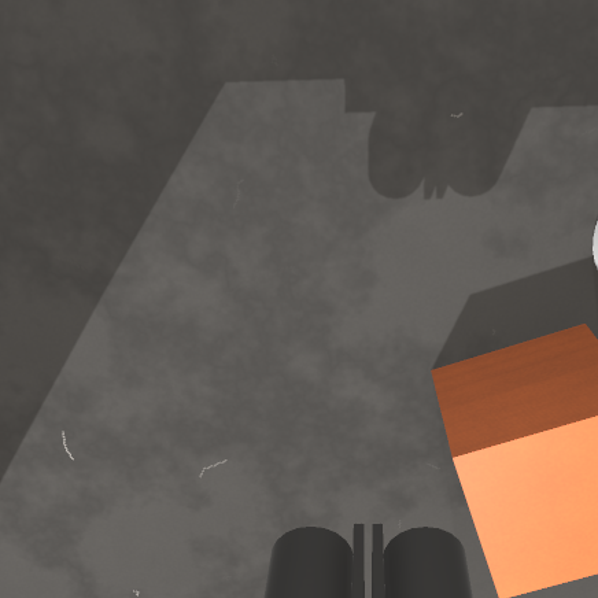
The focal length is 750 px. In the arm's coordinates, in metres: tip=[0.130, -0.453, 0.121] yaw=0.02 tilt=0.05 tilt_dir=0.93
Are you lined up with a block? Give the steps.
Block: at (554, 461)
Going straight down, the gripper lands at: (356, 338)
Error right in the image ≈ 0.039 m
Error up in the image ≈ -0.010 m
Image right, in the arm's axes = (cos(yaw), sin(yaw)) = (cos(0.02), sin(0.02)) = (1.000, 0.020)
Image up, in the arm's axes = (-sin(yaw), cos(yaw)) = (-0.020, 1.000)
Move = error right · image right + error up · image up = 0.039 · (1.000, 0.020) + (-0.010) · (-0.020, 1.000) = (0.039, -0.009) m
Goal = tip + move = (0.130, -0.453) + (0.039, -0.009) = (0.169, -0.462) m
Length of the move = √(0.039² + (-0.009)²) = 0.040 m
Lined up (within 0.02 m)? 0.040 ≥ 0.02, so no
